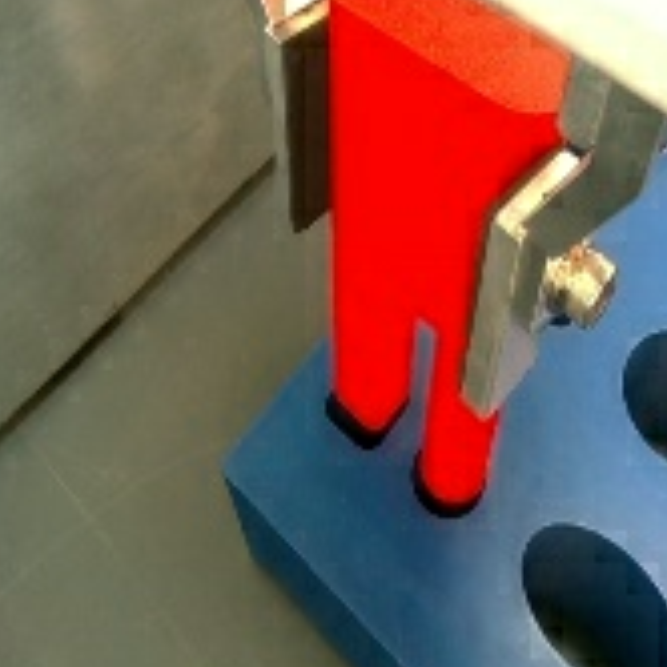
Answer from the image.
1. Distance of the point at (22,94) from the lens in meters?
0.284 m
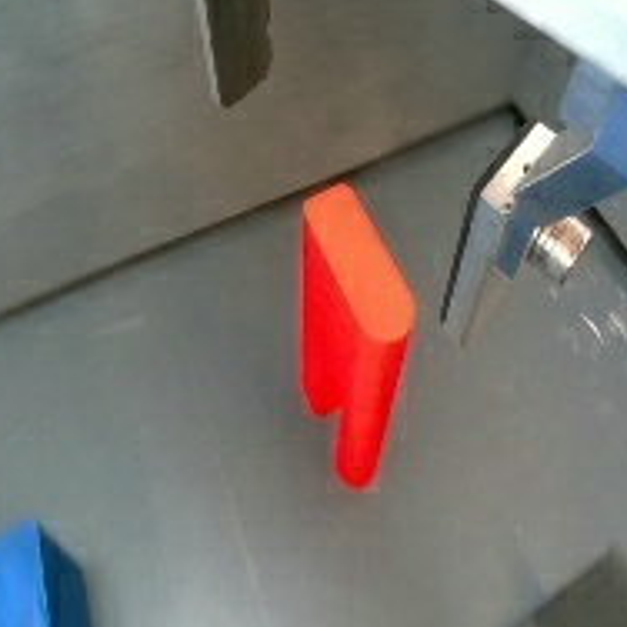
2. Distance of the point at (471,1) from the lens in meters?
0.333 m
